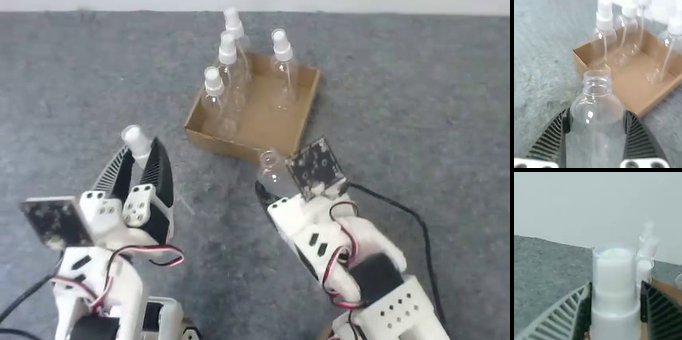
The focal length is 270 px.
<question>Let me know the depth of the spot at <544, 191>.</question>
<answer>I'd say 21 inches.</answer>
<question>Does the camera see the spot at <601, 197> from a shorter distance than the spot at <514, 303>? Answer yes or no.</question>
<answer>no</answer>
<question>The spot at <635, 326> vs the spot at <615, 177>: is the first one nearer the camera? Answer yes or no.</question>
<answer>yes</answer>
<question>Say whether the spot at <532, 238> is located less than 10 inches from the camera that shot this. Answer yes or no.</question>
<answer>no</answer>
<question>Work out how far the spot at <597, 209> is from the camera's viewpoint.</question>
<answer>22 inches from the camera.</answer>
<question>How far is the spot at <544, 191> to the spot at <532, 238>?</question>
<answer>Around 4 inches.</answer>
